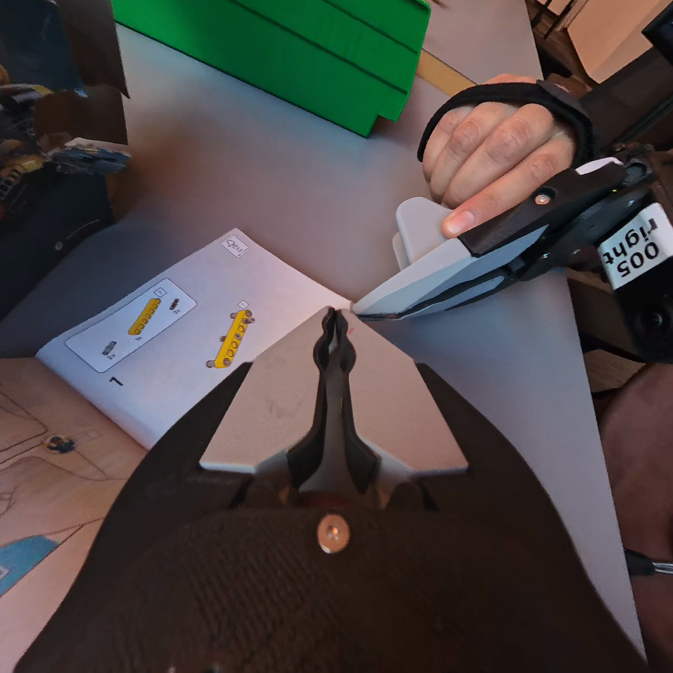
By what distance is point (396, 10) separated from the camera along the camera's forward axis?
20.3cm

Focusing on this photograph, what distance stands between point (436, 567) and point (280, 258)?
18.3 centimetres

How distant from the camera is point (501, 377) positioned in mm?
217

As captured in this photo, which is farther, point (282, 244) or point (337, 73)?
point (337, 73)

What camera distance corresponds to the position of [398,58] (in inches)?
8.92

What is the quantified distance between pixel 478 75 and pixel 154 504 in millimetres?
601

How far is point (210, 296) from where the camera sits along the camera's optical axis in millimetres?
163

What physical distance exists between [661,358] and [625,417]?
0.192 metres

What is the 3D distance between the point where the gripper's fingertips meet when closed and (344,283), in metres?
0.057

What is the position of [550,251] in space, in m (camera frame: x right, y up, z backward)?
(0.120, 0.048, -0.159)

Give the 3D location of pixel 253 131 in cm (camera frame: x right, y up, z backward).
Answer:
(-7.0, 17.2, -23.7)

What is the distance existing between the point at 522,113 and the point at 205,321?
7.80 inches

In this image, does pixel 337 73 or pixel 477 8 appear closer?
pixel 337 73

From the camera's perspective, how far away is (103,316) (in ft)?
0.459

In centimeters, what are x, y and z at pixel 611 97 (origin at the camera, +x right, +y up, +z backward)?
(83.8, 72.8, -86.0)

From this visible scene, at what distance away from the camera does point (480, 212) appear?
14.3 cm

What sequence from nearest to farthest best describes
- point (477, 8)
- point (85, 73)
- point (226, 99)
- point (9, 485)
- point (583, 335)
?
point (9, 485)
point (85, 73)
point (226, 99)
point (583, 335)
point (477, 8)

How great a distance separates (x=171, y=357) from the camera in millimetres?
142

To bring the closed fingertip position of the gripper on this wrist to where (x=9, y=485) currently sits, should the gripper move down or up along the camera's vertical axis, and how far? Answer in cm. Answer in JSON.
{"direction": "down", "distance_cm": 5.8}

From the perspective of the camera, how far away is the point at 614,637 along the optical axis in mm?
42

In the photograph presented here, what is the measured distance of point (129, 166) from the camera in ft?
0.600

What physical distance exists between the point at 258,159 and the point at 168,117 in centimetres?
6.9

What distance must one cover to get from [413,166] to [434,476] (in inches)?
12.68

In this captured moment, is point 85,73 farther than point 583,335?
No

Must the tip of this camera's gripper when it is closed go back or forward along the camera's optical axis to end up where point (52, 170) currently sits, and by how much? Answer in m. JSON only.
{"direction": "back", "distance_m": 0.038}

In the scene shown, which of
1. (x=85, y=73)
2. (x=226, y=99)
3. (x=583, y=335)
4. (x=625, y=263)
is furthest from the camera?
(x=583, y=335)

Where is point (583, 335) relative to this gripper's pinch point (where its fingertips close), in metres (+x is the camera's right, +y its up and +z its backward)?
(0.323, -0.014, -0.217)
